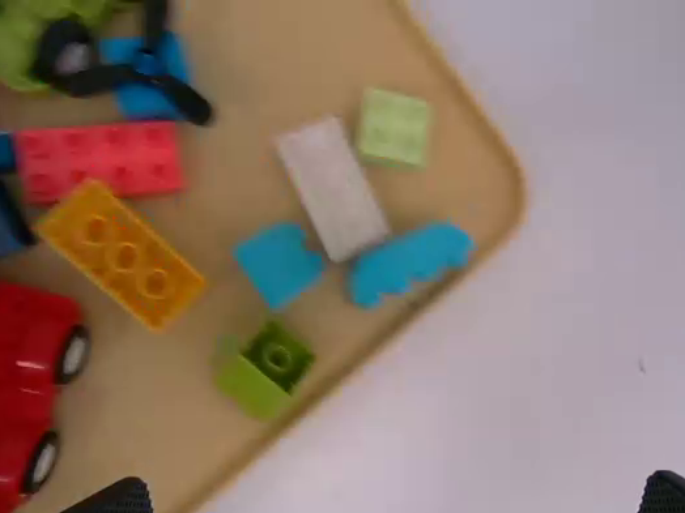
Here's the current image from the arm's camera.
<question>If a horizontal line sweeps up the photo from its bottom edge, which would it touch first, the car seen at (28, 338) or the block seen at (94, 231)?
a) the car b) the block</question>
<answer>a</answer>
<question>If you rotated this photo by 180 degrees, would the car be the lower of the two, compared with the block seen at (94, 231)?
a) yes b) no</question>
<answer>b</answer>
